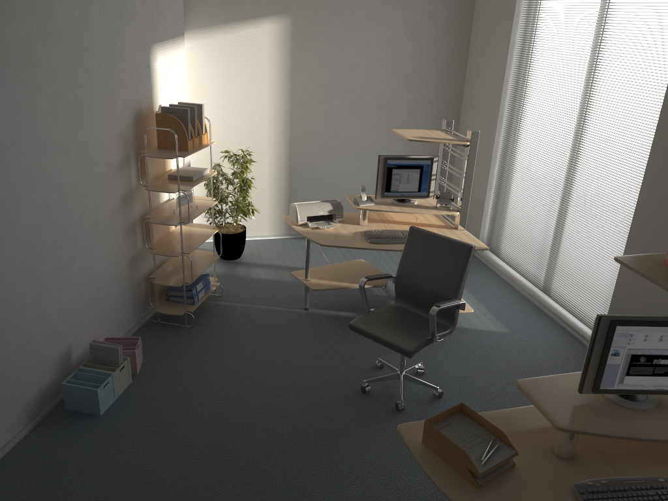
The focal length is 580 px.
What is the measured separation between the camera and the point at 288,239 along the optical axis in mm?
6466

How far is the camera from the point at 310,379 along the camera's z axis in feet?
13.2

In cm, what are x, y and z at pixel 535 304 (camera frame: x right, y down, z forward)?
(184, 50, 526)

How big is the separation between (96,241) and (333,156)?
120 inches

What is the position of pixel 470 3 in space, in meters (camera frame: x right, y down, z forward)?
(1.43, -2.59, 6.06)

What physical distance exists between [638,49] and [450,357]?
2.58 metres

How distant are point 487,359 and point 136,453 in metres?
2.57

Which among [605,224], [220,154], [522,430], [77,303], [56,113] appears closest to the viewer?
[522,430]

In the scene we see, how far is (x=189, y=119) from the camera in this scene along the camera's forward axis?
13.9 feet

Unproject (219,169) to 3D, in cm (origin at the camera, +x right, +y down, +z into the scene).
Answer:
(-105, -75, 533)

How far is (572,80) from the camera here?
494 centimetres

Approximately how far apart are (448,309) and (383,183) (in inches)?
57.0

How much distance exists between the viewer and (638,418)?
94.3 inches

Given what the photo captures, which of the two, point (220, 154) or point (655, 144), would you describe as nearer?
point (655, 144)

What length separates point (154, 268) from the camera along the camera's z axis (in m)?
4.48

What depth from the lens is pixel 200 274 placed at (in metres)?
4.64

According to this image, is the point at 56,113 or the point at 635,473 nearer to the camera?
the point at 635,473

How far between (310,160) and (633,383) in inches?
173

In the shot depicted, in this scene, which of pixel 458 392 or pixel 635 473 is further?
pixel 458 392

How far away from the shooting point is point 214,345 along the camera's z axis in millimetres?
4385

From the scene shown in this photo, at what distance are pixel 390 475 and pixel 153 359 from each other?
6.33 ft

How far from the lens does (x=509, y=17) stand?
5477 mm

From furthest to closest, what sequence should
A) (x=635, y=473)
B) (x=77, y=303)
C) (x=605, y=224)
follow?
(x=605, y=224) > (x=77, y=303) > (x=635, y=473)
